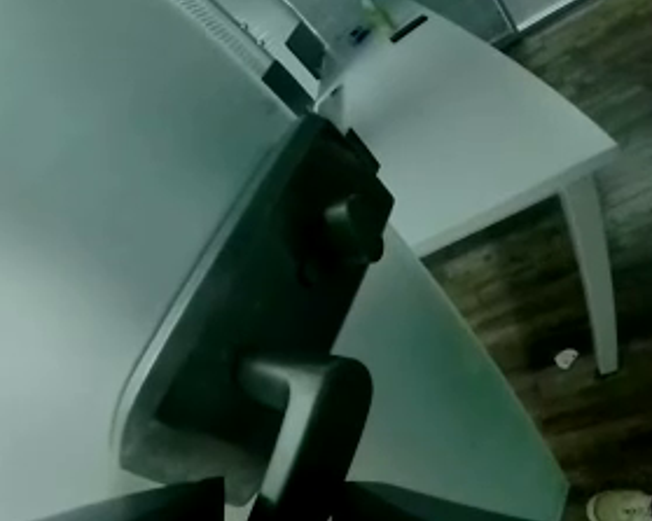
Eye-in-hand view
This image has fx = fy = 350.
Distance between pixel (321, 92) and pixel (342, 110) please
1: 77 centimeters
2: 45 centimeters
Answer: 2
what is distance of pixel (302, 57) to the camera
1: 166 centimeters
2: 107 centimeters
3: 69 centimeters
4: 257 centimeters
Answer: 1
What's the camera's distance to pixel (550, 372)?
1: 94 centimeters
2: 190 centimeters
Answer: 1
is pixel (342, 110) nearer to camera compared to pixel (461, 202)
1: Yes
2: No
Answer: 2
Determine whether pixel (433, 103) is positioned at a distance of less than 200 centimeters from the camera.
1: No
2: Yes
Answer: 2
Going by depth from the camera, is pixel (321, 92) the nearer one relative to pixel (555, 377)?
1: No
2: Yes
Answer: 1
